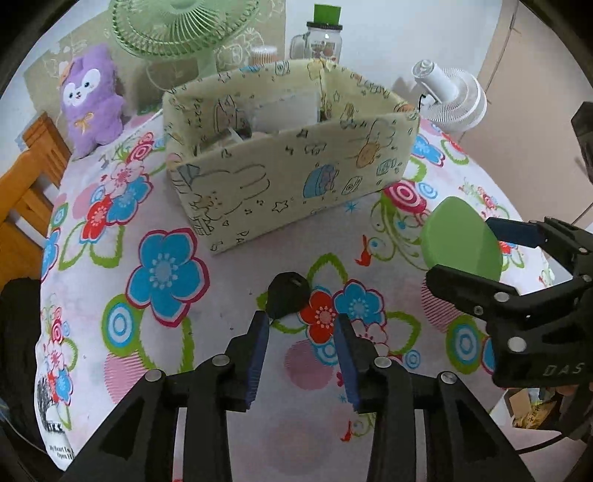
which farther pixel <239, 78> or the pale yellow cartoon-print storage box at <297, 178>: pixel <239, 78>
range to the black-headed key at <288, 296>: 0.17 m
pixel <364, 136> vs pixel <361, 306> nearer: pixel <364, 136>
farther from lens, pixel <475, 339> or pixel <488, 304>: pixel <475, 339>
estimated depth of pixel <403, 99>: 0.15 m
